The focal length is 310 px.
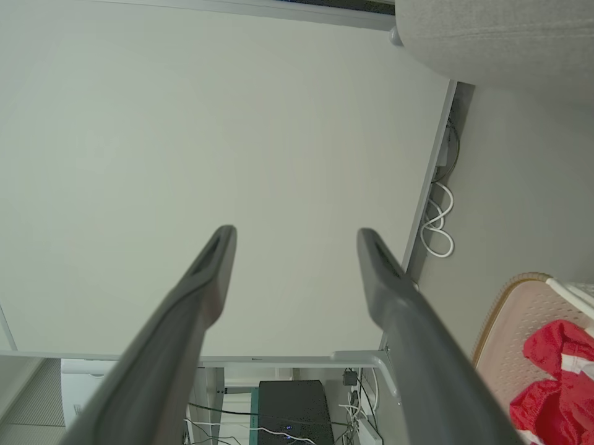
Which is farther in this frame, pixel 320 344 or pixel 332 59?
pixel 320 344

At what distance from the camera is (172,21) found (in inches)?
22.87

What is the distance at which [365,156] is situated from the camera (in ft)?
2.413

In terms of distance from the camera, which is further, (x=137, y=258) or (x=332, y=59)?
(x=137, y=258)

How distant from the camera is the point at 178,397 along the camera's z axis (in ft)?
0.210

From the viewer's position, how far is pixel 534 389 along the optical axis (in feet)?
1.451

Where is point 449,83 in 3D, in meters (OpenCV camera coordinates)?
(0.347, -0.319, 0.674)

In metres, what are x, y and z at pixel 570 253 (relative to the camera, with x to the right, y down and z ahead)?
(0.440, 0.050, 0.468)

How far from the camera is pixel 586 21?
142mm

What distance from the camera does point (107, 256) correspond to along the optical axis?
2.588 ft

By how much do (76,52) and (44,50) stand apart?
6.3 cm

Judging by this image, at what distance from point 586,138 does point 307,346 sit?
875mm

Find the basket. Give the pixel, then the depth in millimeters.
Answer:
(508, 321), 437 millimeters

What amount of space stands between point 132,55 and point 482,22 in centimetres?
63.8

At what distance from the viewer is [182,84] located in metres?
0.631

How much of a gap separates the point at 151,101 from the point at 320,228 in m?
0.494

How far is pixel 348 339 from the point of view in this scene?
3.282 ft

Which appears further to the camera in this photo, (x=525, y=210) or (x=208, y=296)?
(x=525, y=210)
